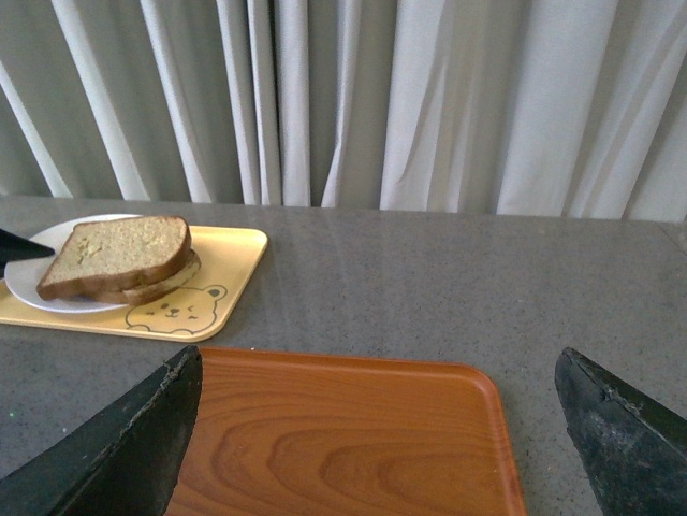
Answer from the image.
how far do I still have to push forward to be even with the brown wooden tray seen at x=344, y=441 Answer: 5.9 in more.
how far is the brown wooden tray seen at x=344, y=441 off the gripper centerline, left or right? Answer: Approximately 0.3 in to the left.
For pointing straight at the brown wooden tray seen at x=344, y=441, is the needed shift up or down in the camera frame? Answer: Down, as the camera sees it.
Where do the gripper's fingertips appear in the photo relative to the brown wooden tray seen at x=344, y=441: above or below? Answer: The gripper's fingertips appear above the brown wooden tray seen at x=344, y=441 in the photo.
